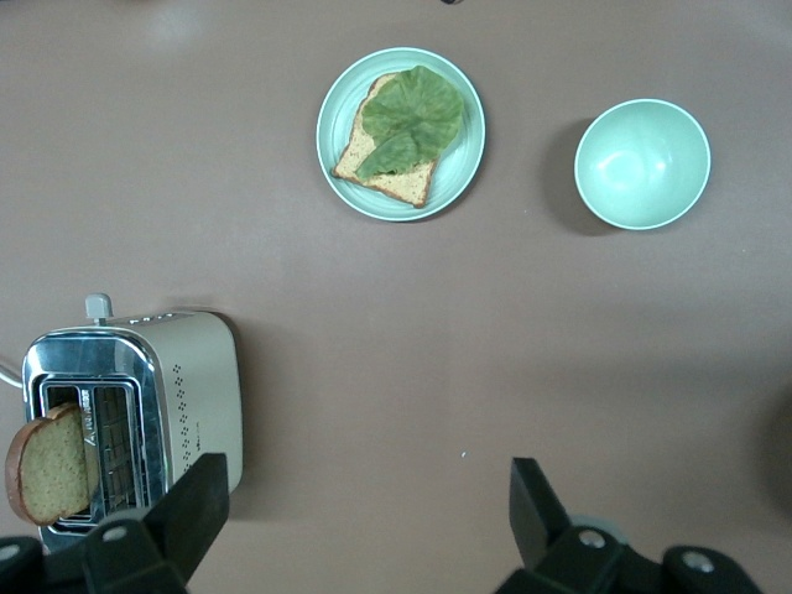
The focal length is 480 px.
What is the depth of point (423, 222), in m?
0.586
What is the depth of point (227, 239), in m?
0.621
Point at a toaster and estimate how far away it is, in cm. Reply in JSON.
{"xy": [152, 380], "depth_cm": 45.9}
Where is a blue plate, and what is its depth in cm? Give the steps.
Location: (460, 160)
Edge pixels: (400, 47), (400, 220)
Span in pixels = 220 - 47 = 173 px
Actual span ≈ 20.1 cm
Distance from the camera = focal length * actual span / span in pixels = 480 * 20.1 / 173 = 55.8 cm
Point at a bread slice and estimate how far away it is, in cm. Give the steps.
Location: (45, 460)
Edge pixels: (40, 419), (51, 523)
Span in pixels = sqrt((51 - 40)^2 + (523 - 419)^2) = 105 px
Actual span ≈ 10.5 cm
Distance from the camera = focal length * actual span / span in pixels = 480 * 10.5 / 105 = 48.0 cm
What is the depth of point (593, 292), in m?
0.568
